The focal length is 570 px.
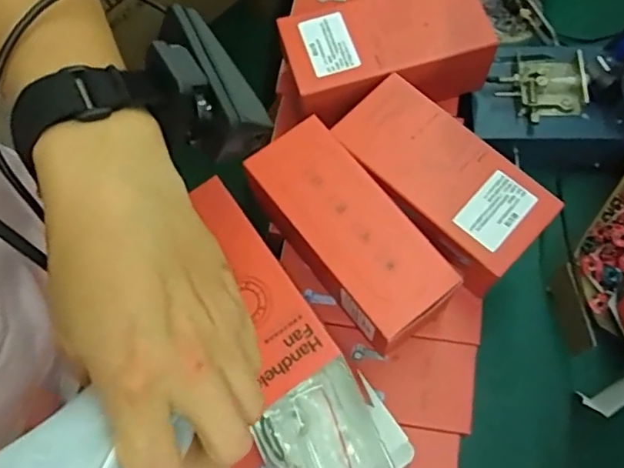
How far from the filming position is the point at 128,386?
0.215m

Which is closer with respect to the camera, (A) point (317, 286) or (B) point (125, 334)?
(B) point (125, 334)

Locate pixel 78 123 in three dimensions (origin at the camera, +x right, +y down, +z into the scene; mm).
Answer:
(-94, -44, 237)

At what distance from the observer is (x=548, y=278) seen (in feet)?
1.868

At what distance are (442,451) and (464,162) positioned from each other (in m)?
0.236

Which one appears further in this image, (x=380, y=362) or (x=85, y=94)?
(x=380, y=362)

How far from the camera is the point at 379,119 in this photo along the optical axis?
48.2cm

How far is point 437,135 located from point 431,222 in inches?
3.11

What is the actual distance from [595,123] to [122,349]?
51.2cm

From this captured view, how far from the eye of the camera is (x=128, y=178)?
237 mm

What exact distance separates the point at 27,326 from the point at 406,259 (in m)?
0.249

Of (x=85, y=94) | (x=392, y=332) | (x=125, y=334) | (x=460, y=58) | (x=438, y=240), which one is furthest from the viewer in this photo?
(x=460, y=58)

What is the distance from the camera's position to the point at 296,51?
1.715 ft

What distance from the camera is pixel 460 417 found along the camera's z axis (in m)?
0.462

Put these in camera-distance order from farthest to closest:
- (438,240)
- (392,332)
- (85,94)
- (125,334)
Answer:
(438,240) > (392,332) > (85,94) > (125,334)

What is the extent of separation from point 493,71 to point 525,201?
21.7 centimetres

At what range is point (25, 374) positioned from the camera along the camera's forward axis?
0.300m

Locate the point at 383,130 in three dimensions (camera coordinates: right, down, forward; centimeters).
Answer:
(6.1, -8.7, 47.8)

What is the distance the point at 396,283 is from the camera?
0.418 m

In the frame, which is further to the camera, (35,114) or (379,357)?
(379,357)

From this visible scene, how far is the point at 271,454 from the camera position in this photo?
15.77 inches

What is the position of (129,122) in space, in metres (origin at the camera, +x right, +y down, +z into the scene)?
(-0.077, -0.047, 0.247)

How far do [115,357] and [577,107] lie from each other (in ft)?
1.687
